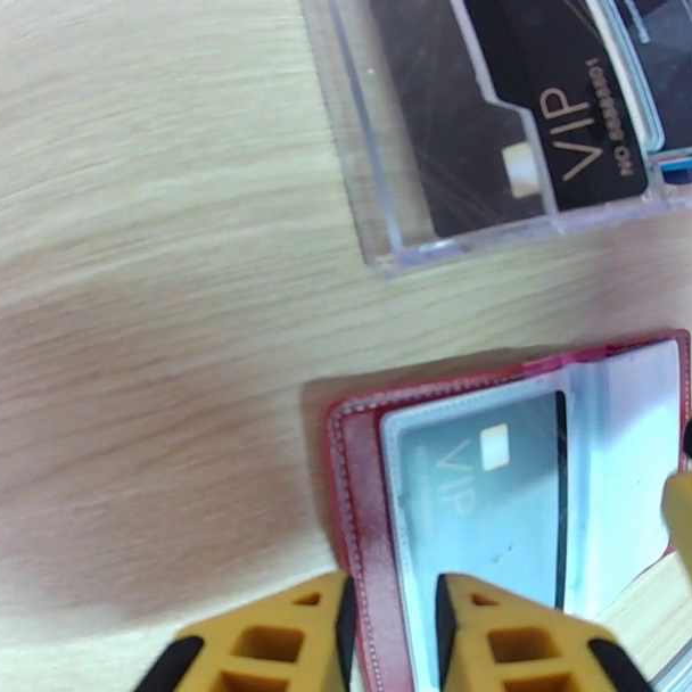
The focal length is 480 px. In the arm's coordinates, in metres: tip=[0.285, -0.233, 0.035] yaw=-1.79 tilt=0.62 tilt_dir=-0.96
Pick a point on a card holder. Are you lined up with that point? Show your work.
Card holder: at (352, 479)
Going straight down, the gripper lands at: (349, 543)
Offset right in the picture ≈ 0.001 m
Offset up in the picture ≈ 0.017 m
Picture right, in the arm's axes = (cos(yaw), sin(yaw)) = (cos(-1.79), sin(-1.79)) = (-0.217, -0.976)
Picture up, in the arm's axes = (-sin(yaw), cos(yaw)) = (0.976, -0.217)
Move = offset right · picture right + offset up · picture up = 0.001 · (-0.217, -0.976) + 0.017 · (0.976, -0.217) = (0.016, -0.005) m
New position = tip + move = (0.285, -0.233) + (0.016, -0.005) = (0.301, -0.238) m
Distance to move = √(0.016² + (-0.005)²) = 0.017 m
Lined up (within 0.02 m)? 0.017 < 0.02, so yes
